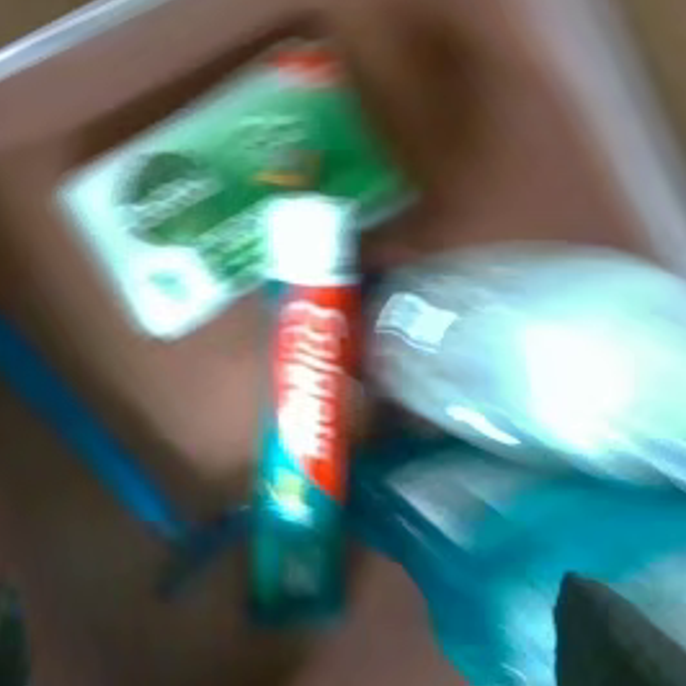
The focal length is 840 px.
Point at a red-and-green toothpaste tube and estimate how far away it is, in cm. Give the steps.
Position in the image: (297, 542)
Edges: (263, 407), (345, 411)
Size in the image = √((345 - 263)² + (411 - 407)²) = 82 px
Actual size ≈ 2.5 cm
Distance = focal length × actual size / size in the image = 840 × 2.5 / 82 = 25.6 cm
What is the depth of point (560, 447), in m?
0.170
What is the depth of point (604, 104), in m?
0.291
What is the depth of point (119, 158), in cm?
24.8
